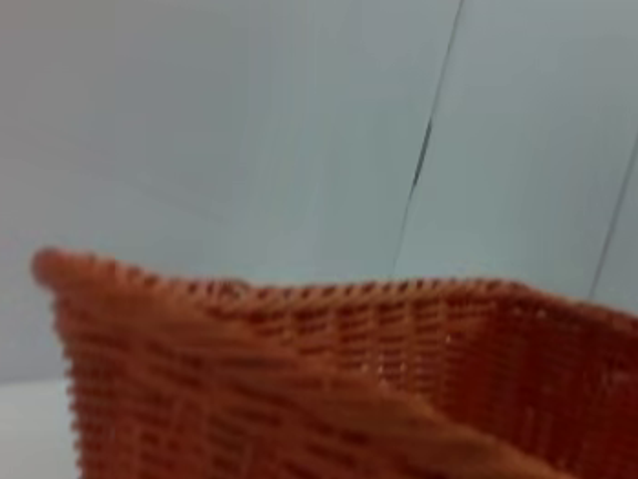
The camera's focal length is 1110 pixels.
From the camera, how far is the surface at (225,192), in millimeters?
600 mm

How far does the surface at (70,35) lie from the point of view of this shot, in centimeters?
48.9 cm

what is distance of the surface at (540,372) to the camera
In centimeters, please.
49.4 cm

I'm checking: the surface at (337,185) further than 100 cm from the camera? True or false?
false

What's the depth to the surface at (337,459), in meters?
0.234 m

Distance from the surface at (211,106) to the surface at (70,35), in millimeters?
101 mm

